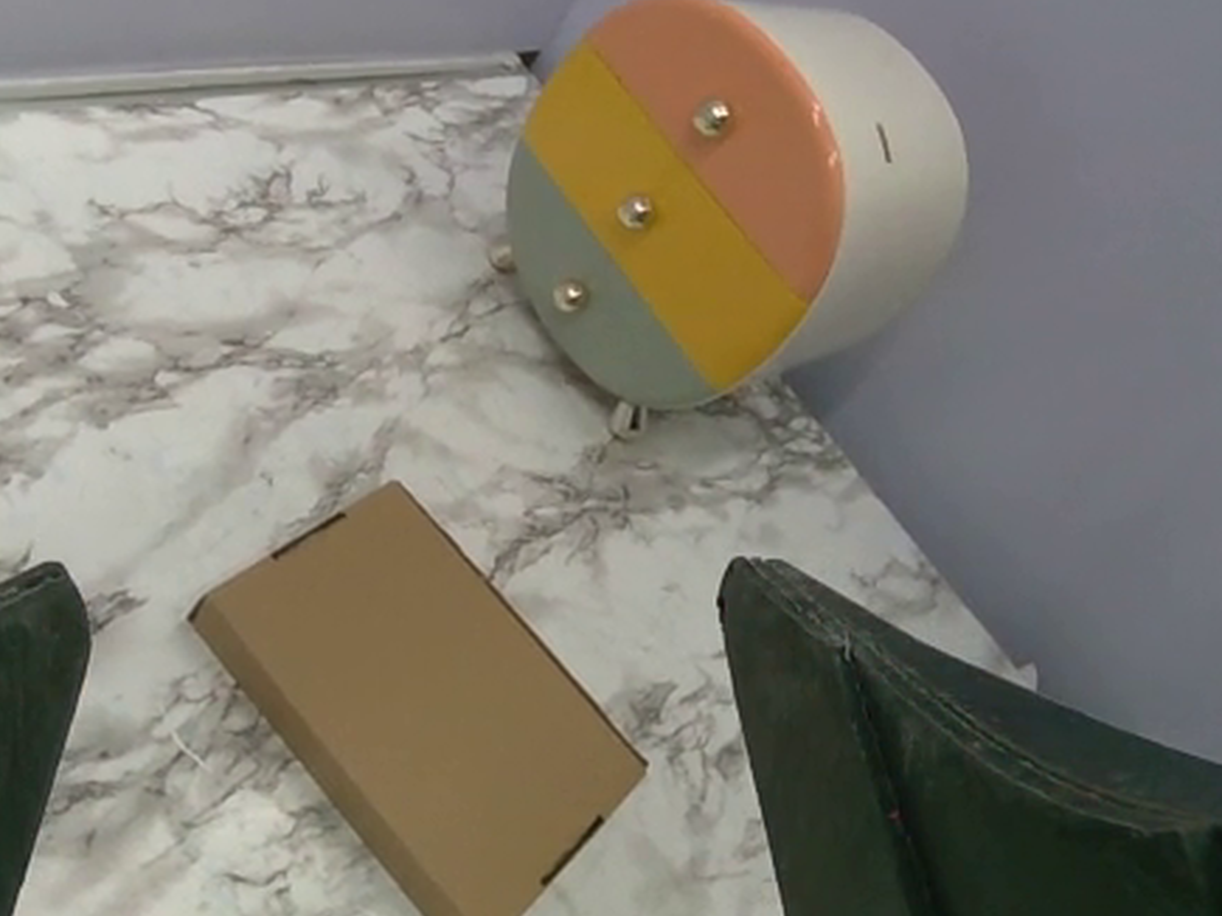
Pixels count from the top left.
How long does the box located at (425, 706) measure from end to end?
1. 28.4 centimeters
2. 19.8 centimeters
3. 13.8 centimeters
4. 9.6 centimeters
2
